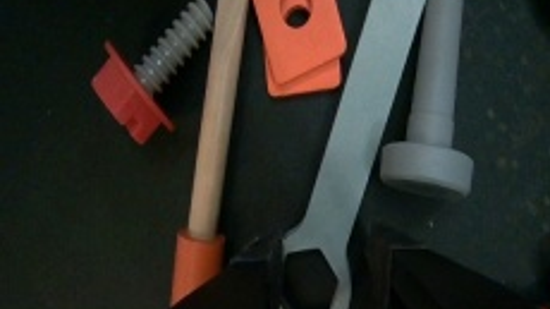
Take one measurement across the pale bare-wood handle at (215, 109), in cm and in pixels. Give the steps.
Real size: about 1.1 cm
Endpoints: (205, 108), (233, 112)
Apparent size = sqrt((233 - 205)^2 + (112 - 108)^2) = 28 px
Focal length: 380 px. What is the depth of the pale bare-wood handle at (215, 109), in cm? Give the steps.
Distance from the camera = focal length * real size / apparent size = 380 * 1.1 / 28 = 14.9 cm
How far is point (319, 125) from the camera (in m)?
0.157
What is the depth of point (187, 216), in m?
0.167
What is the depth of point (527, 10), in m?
0.147
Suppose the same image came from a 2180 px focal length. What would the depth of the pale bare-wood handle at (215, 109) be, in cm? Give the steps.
Distance from the camera = focal length * real size / apparent size = 2180 * 1.1 / 28 = 85.6 cm
